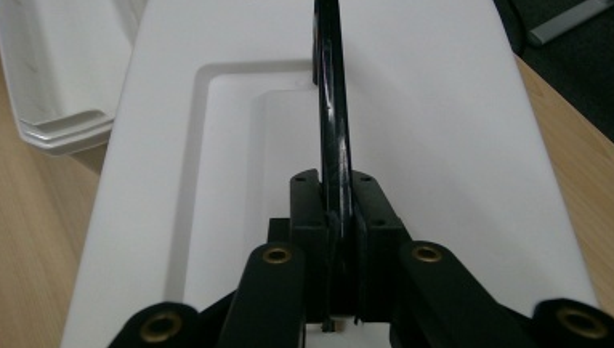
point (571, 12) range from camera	1.26 m
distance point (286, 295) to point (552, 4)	1.70 m
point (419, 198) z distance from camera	0.16 m
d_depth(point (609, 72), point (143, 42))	1.01 m
